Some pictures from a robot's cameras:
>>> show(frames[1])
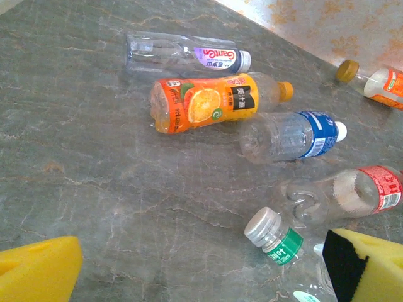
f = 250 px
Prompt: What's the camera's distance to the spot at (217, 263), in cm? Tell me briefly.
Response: About 25.9 centimeters.

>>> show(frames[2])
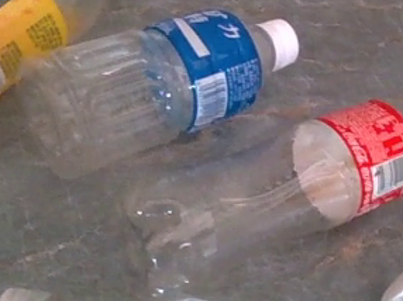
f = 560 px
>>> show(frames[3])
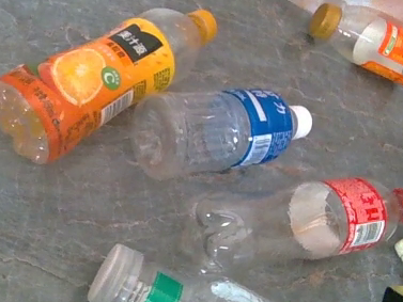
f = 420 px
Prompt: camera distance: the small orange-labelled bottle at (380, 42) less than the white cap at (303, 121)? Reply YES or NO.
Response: NO.

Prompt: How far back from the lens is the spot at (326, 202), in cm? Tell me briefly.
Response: 32.4 centimeters from the camera.

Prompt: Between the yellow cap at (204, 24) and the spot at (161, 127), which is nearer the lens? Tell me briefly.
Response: Going with the spot at (161, 127).

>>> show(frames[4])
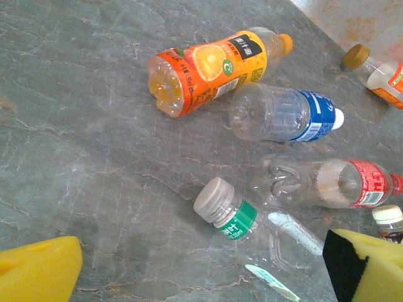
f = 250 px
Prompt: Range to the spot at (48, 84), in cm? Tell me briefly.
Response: It's roughly 22.8 centimeters from the lens.

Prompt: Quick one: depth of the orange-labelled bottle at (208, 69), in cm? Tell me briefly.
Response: Close to 23.6 centimeters.

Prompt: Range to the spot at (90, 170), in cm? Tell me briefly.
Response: Estimated at 22.1 centimeters.

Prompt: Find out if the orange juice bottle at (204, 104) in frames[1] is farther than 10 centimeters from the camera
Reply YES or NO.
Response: YES.

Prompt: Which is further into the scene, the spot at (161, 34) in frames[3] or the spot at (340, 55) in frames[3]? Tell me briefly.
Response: It's the spot at (340, 55) in frames[3].

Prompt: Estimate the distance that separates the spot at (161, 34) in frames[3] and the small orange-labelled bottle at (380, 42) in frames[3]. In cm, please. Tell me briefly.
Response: Around 30.1 centimeters.

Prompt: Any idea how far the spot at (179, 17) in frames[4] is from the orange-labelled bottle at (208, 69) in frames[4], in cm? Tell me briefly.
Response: Approximately 13.3 centimeters.

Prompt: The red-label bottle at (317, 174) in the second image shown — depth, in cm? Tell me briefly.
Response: It's 28.4 centimeters away.

